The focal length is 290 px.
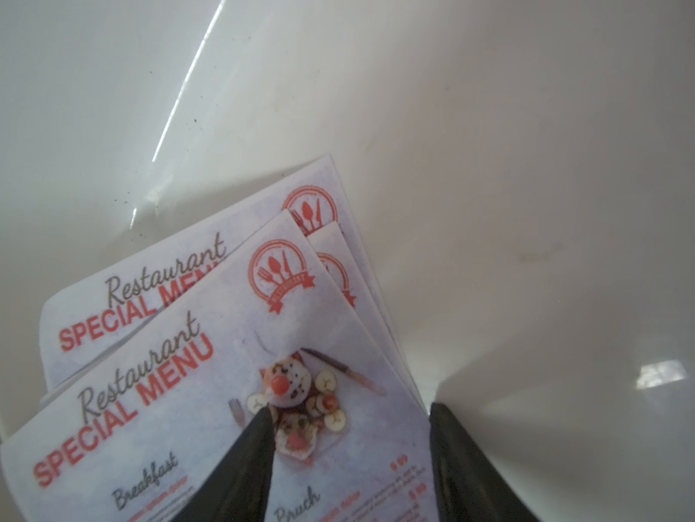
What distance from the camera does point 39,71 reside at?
3.83 inches

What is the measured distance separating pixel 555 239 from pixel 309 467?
96 millimetres

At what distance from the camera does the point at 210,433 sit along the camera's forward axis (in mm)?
103

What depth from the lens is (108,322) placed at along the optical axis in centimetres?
11.0

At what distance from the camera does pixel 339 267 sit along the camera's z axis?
97 millimetres

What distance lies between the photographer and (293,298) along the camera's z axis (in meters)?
0.099

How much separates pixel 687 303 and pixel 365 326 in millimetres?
75

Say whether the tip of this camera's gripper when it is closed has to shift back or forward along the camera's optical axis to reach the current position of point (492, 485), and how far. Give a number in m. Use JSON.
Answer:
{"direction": "back", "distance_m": 0.033}

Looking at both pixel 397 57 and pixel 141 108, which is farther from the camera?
pixel 141 108

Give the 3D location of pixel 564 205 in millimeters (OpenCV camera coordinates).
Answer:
(51, -12, 67)

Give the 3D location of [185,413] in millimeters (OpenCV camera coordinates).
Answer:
(-56, 50, 104)

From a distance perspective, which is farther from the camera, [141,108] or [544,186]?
[141,108]

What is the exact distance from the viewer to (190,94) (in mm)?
119

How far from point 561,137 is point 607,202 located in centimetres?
1.7

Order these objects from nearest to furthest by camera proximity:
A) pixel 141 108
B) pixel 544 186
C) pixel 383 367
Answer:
pixel 544 186 < pixel 383 367 < pixel 141 108

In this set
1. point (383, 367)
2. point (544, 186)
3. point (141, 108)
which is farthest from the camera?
point (141, 108)

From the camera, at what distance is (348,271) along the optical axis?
0.096m

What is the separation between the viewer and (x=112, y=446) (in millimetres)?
108

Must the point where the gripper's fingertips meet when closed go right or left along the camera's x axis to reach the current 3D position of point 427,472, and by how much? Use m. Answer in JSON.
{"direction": "right", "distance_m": 0.022}

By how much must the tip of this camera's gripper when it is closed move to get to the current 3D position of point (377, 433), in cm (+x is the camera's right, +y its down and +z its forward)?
(0.7, 0.2, -0.1)

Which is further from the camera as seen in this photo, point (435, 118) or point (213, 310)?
point (213, 310)

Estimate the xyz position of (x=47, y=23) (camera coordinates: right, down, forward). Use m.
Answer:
(-0.090, -0.067, 0.089)

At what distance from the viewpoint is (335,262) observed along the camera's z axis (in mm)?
97

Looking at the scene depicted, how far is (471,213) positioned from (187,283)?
96 millimetres

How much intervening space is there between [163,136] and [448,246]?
0.129 m

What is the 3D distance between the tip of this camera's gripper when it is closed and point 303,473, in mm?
23
